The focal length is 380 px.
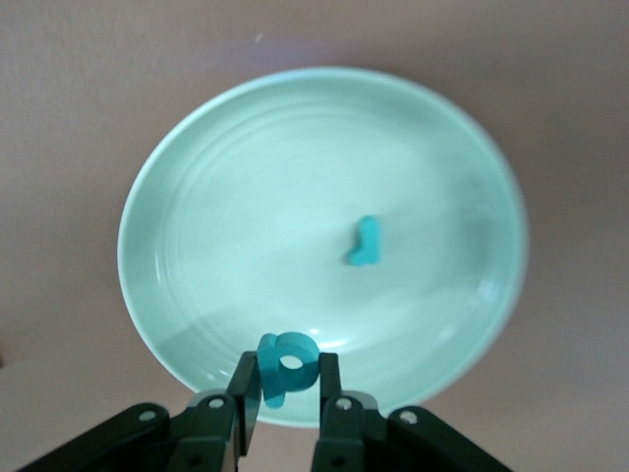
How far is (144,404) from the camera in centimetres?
11.5

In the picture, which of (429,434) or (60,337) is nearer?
(429,434)

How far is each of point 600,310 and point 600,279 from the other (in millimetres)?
23

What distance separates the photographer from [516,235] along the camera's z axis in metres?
0.184

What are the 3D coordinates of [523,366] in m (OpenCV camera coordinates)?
(0.138, 0.086, 0.251)

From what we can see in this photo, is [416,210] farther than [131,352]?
No

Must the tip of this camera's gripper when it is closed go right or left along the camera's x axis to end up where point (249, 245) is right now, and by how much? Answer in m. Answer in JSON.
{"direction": "left", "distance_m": 0.025}

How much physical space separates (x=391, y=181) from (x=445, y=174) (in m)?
0.026

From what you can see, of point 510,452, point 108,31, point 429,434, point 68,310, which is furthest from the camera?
point 510,452

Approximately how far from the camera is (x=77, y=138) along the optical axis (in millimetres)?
179

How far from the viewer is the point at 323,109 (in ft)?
0.563

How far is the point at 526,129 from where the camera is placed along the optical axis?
0.187m

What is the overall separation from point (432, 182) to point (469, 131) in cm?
3.3

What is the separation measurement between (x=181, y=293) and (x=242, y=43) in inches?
5.10

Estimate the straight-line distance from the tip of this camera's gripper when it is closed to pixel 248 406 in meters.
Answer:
0.034

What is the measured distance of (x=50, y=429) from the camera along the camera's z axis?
0.841ft

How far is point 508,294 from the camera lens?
0.647ft

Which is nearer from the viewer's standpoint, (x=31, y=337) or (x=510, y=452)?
(x=31, y=337)

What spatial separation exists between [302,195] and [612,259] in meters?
0.185

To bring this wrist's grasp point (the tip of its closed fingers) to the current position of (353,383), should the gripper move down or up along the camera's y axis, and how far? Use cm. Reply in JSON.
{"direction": "down", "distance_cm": 3.1}

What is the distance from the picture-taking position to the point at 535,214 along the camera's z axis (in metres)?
0.206

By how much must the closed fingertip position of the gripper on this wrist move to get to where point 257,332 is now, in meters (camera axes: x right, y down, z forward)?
(-0.024, -0.003, 0.062)

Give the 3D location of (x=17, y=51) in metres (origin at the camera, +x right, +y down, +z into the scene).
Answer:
(-0.129, -0.080, 0.163)

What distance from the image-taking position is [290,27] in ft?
0.537

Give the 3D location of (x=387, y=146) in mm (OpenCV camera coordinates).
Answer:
(34, -44, 182)

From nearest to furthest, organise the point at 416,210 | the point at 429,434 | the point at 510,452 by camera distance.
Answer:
the point at 429,434, the point at 416,210, the point at 510,452

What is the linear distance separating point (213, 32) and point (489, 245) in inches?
6.54
